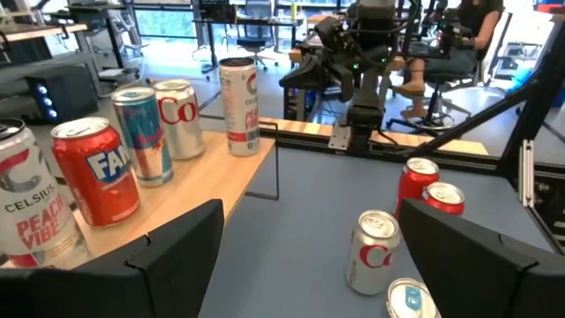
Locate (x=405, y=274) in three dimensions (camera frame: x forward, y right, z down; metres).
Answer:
(0.471, 0.199, 0.187)

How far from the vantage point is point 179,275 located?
2.85 inches

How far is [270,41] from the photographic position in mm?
3989

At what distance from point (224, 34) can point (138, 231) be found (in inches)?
170.66

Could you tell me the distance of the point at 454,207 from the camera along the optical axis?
442 millimetres

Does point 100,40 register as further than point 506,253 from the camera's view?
Yes

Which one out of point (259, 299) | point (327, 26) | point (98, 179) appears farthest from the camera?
point (327, 26)

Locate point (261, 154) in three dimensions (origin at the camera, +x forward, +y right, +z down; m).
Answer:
(0.518, -0.043, -0.013)

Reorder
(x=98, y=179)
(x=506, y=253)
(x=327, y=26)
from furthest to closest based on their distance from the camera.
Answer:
(x=327, y=26), (x=98, y=179), (x=506, y=253)

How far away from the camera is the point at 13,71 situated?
2.748m

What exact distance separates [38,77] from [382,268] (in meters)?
3.493

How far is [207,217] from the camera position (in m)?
0.089

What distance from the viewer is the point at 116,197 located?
34.0cm

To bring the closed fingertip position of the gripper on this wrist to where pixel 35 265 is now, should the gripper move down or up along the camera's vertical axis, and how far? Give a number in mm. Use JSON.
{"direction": "down", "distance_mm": 81}

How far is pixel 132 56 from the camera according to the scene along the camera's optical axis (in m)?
4.636

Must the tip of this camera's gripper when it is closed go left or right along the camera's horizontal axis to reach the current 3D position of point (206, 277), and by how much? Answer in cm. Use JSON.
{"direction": "left", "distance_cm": 3.5}

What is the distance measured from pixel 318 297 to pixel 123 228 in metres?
0.294

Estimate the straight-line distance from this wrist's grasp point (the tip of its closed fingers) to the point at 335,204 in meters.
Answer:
0.531

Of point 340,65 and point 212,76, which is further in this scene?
point 212,76

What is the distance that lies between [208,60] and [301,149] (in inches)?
167.98

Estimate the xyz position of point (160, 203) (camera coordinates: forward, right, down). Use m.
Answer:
(0.394, -0.174, 0.058)

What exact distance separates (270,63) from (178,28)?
1.771 m

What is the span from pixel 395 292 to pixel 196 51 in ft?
16.213

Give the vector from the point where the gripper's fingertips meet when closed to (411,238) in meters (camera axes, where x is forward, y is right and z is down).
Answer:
(-0.012, 0.033, 0.008)

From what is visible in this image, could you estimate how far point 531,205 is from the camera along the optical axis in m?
0.616

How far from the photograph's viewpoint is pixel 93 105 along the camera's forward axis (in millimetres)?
3178

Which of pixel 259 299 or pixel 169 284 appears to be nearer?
pixel 169 284
